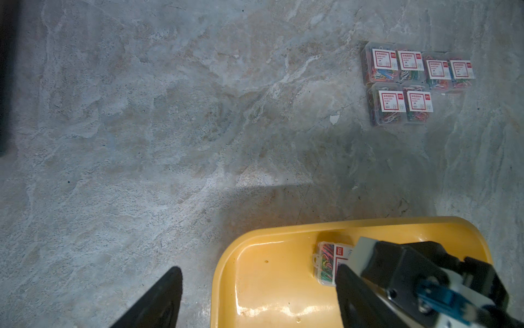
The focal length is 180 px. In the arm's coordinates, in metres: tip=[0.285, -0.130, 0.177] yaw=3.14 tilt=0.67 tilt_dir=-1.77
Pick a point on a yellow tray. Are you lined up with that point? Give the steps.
Yellow tray: at (268, 292)
Going straight down, the gripper lands at: (244, 238)
Error right in the image ~ 0.037 m
Error up in the image ~ -0.074 m
Image right, in the arm's axes = (cos(yaw), sin(yaw)) = (cos(3.14), sin(3.14)) = (-1.000, 0.002)
Image up, in the arm's axes = (-sin(yaw), cos(yaw)) = (-0.002, -1.000)
Move = error right * image right + error up * image up = 0.037 * (-1.000, 0.002) + (-0.074) * (-0.002, -1.000) = (-0.037, 0.074) m
New position = tip + move = (0.285, -0.130) + (-0.037, 0.074) = (0.248, -0.056) m
Distance to move = sqrt((-0.037)**2 + 0.074**2) = 0.083 m
Lined up (within 0.02 m)? 0.083 >= 0.02, so no
